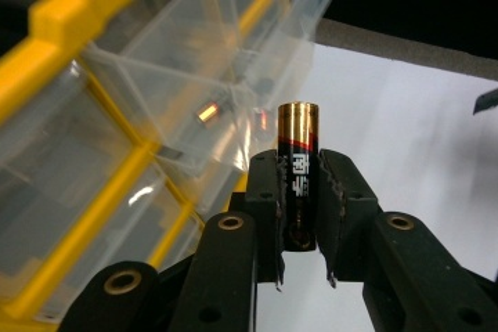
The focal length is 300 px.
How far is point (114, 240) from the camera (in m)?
0.20
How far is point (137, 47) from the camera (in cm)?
15.8
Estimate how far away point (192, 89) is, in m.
0.14
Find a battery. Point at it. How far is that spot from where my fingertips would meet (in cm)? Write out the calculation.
Where the fingertips would meet: at (295, 186), depth ≈ 11.4 cm
Battery: at (299, 112), depth ≈ 8.7 cm
Ahead = object depth − fingertip depth = 8.7 − 11.4 = -2.7 cm
Right of the fingertips ≈ -0.1 cm
Down from the fingertips ≈ -2.3 cm
Distance = √(ahead² + right² + down²) = √((-2.7)² + (-0.1)² + (-2.3)²) = 3.5 cm
